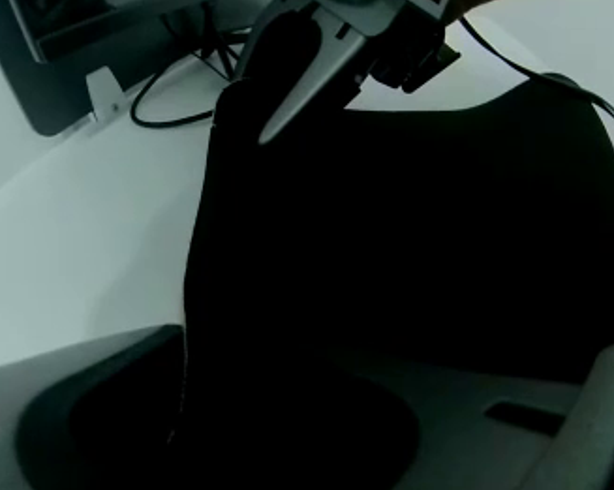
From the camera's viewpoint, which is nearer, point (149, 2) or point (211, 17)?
point (149, 2)

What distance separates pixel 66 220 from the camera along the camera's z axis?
0.157 metres

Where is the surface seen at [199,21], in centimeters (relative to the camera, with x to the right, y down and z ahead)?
(-14.0, -33.6, 32.3)

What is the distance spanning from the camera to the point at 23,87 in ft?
0.470

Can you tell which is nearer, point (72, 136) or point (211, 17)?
point (72, 136)

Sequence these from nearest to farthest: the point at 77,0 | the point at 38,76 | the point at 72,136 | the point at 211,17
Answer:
the point at 77,0
the point at 38,76
the point at 72,136
the point at 211,17

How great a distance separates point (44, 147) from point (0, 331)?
0.213m

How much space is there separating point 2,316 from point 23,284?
0.98 inches

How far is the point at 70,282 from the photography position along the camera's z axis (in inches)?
5.17

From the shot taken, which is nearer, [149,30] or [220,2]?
[149,30]

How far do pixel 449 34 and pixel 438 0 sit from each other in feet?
1.738

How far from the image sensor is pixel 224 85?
29.5cm

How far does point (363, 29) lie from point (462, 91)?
0.249 m

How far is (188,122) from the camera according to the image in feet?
0.790

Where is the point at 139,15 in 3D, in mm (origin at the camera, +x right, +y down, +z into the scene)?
(-121, -182, 151)

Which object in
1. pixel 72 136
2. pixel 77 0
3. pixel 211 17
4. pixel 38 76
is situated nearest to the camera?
pixel 77 0

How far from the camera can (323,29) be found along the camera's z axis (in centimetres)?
15.1

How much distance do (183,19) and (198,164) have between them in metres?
0.277

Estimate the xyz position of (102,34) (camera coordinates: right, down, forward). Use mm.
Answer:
(-136, -148, 129)

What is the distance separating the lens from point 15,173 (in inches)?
7.15

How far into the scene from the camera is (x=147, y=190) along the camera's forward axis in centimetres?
18.3

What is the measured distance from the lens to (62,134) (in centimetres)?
21.8

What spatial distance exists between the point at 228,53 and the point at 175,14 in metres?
0.095
